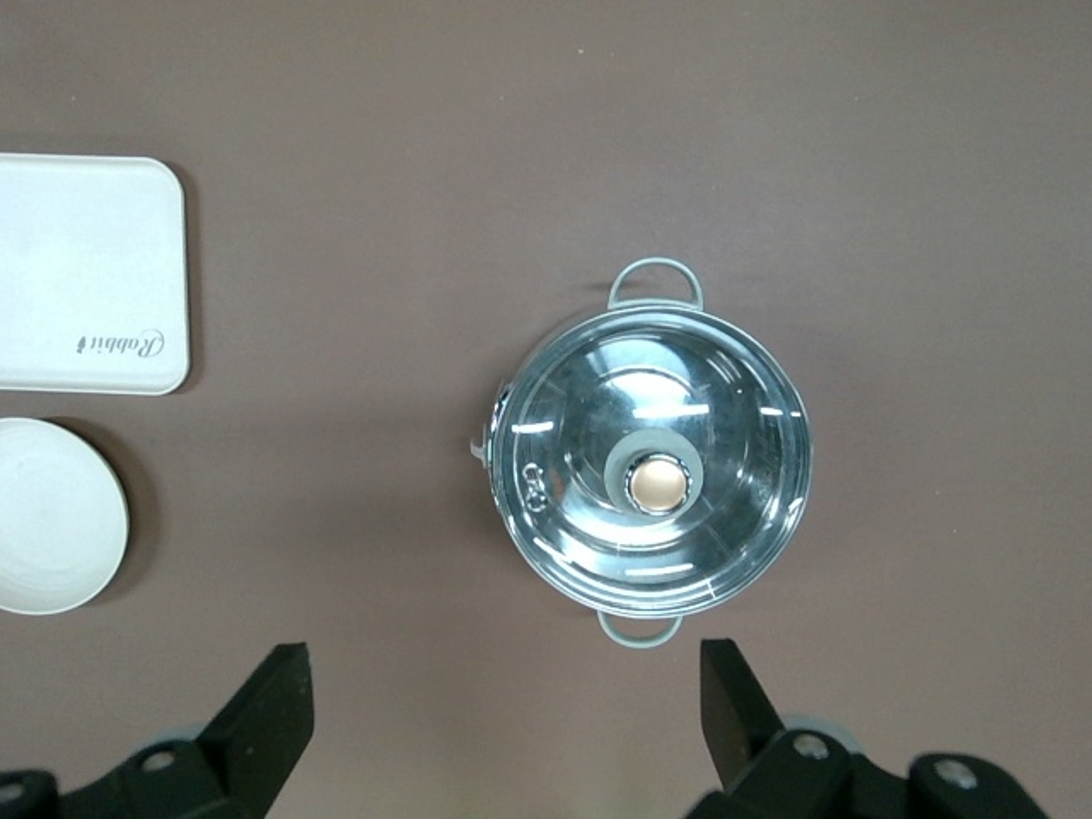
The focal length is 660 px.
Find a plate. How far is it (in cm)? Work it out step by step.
Location: (62, 499)
Edges: (63, 429), (63, 609)
Span in the image = 609 - 429 = 180 px
Physical span ≈ 18.2 cm
Depth = focal length * physical span / span in the image = 660 * 18.2 / 180 = 66.7 cm
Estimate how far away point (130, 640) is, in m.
0.677
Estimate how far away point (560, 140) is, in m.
0.597
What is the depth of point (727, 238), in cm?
60.3
